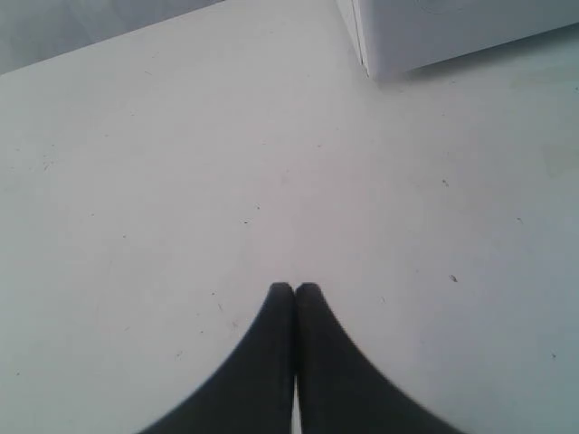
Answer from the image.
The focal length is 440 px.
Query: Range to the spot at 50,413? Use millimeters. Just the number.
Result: 269
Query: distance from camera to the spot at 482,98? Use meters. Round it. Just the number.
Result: 0.39
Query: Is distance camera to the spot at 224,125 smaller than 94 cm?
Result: yes
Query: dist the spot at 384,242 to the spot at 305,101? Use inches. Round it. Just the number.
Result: 8
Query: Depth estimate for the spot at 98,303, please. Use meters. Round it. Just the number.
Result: 0.33
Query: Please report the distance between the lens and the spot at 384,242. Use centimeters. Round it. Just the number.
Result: 30
